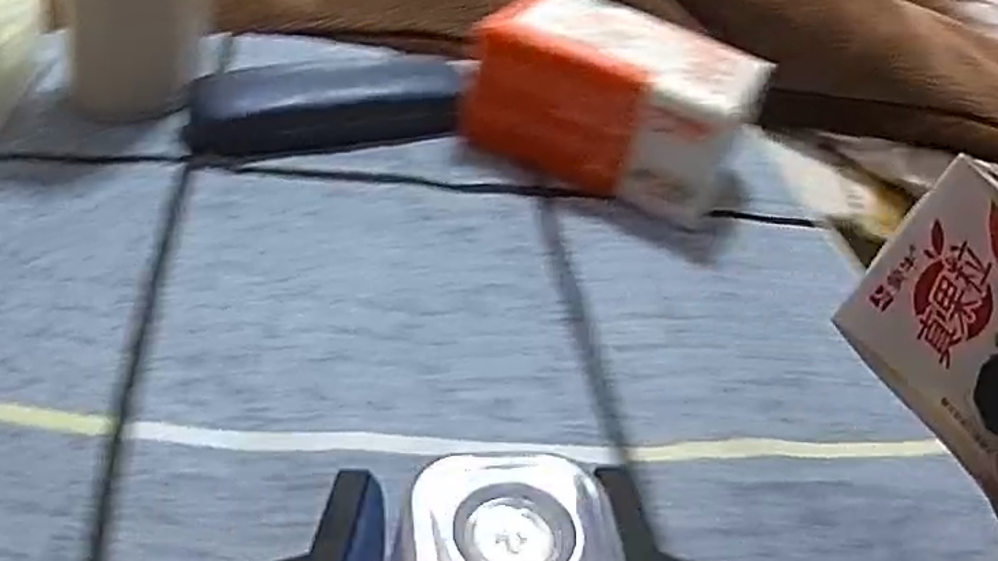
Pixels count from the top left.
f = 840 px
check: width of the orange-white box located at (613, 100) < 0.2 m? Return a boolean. True
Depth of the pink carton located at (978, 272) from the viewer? 0.153 m
